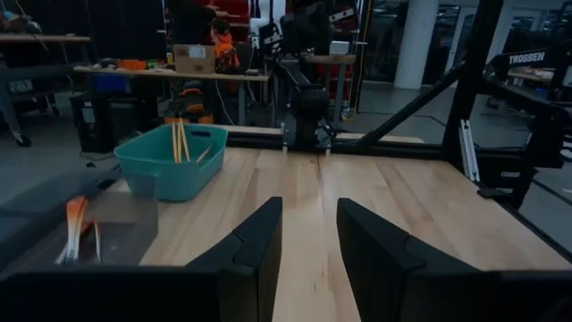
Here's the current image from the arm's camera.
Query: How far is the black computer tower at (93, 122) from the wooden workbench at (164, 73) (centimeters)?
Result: Approximately 80.5 centimetres
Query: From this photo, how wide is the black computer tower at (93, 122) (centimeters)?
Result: Approximately 33.9 centimetres
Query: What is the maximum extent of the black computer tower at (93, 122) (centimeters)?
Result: Approximately 54.8 centimetres
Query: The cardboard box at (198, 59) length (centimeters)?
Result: Approximately 36.3 centimetres
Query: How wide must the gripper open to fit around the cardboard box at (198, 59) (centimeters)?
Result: Approximately 23.7 centimetres
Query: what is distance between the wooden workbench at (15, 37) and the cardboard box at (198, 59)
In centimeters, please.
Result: Approximately 176.7 centimetres
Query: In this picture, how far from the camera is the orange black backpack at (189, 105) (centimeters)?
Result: Approximately 254.8 centimetres
